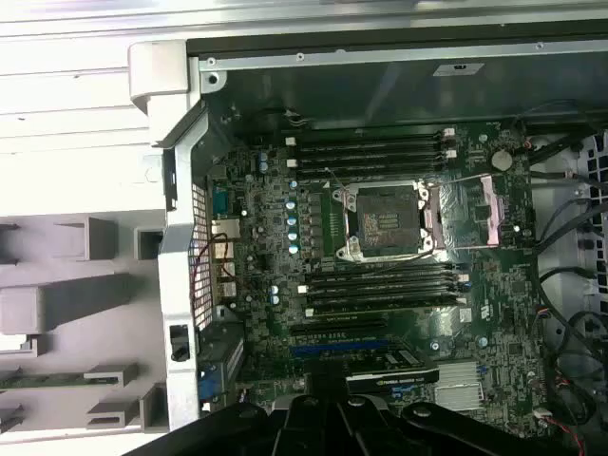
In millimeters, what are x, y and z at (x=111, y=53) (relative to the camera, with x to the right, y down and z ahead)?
(-195, -182, 378)

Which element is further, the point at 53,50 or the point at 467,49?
the point at 53,50

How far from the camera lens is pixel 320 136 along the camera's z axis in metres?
0.36

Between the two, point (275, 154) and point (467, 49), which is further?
point (275, 154)

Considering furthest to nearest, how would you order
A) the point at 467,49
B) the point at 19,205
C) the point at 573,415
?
the point at 19,205 > the point at 573,415 > the point at 467,49

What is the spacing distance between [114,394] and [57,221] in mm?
177

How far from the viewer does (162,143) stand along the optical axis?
21.6cm

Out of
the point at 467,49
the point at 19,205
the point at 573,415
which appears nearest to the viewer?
the point at 467,49

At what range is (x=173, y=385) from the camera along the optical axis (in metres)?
0.20

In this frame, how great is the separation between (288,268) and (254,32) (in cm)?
24.2

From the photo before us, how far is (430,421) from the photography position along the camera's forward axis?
0.341 ft

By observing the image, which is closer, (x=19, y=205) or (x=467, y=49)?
(x=467, y=49)

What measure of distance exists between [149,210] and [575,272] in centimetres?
42.8

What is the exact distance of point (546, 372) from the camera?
356 mm

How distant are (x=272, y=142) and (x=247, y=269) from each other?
4.84 inches

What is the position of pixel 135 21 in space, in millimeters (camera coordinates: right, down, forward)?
(-172, -216, 380)

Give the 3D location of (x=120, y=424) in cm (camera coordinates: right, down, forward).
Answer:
(-16.7, 17.4, 33.8)

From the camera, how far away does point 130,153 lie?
375mm

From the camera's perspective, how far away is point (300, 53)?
21.2cm

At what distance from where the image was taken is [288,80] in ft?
0.78

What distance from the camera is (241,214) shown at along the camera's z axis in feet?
1.17

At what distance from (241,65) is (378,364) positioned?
238 mm

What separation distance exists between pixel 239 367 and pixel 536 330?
0.926 ft
